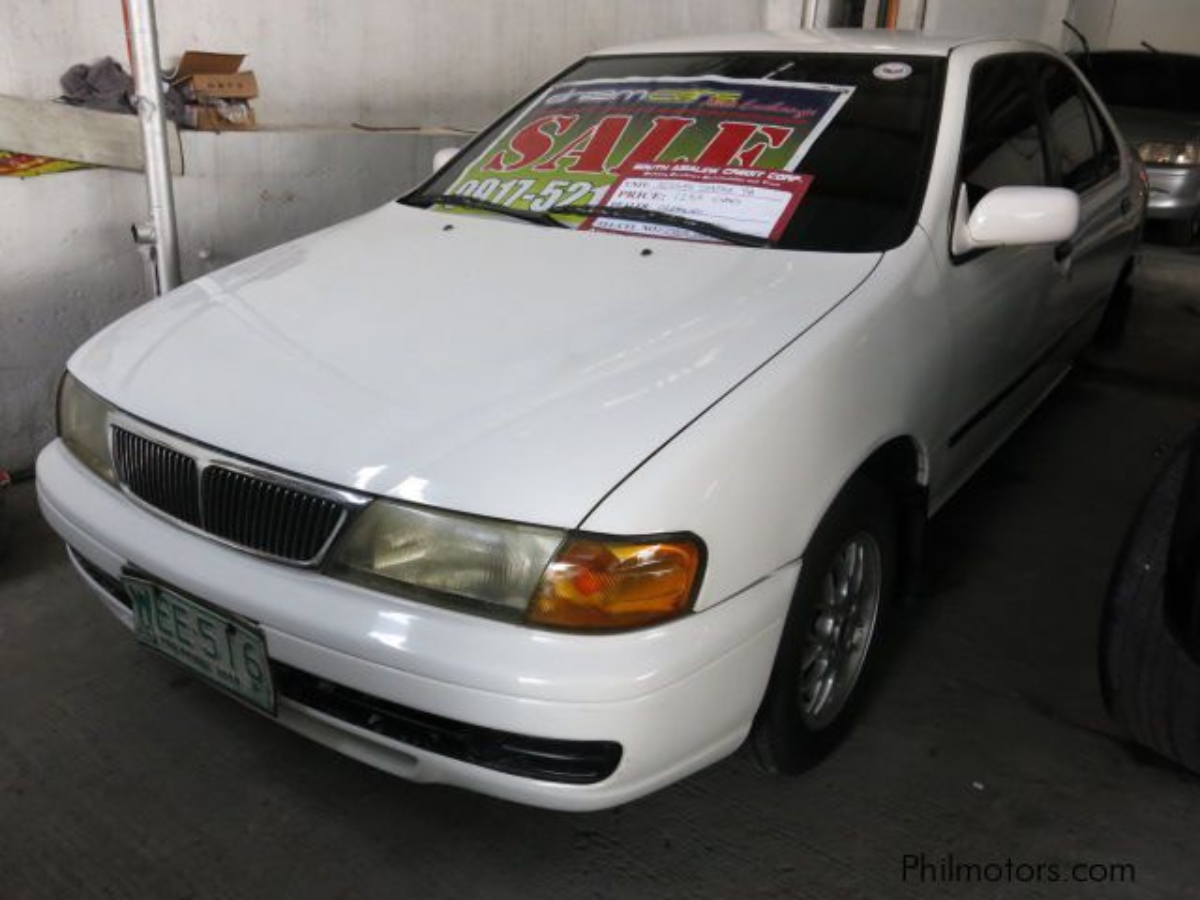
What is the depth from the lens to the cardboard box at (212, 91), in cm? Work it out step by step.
Opposite edges: (169, 89), (258, 89)
Real size across the line of sight ≈ 30.0 cm
Apparent size = 258 - 169 = 89 px
Focal length ≈ 1010 px
Depth = focal length · real size / apparent size = 1010 · 30.0 / 89 = 340.4 cm
